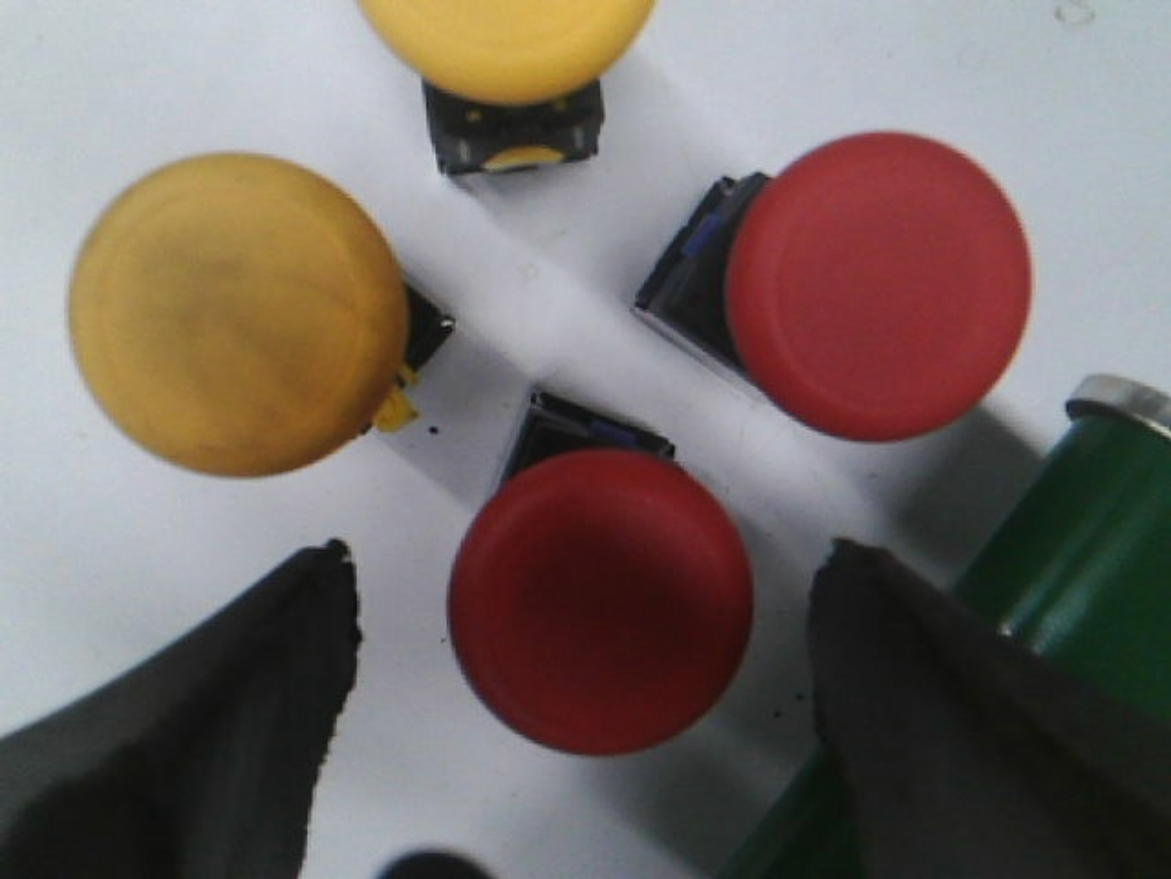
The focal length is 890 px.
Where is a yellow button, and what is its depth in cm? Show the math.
Position in the image: (238, 297)
Edges: (70, 314), (407, 314)
Apparent size = 407 - 70 = 337 px
Actual size ~ 3.7 cm
Depth = focal length * actual size / apparent size = 890 * 3.7 / 337 = 9.8 cm
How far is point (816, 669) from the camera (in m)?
0.123
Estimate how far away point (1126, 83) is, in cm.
18.9
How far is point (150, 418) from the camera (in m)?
0.104
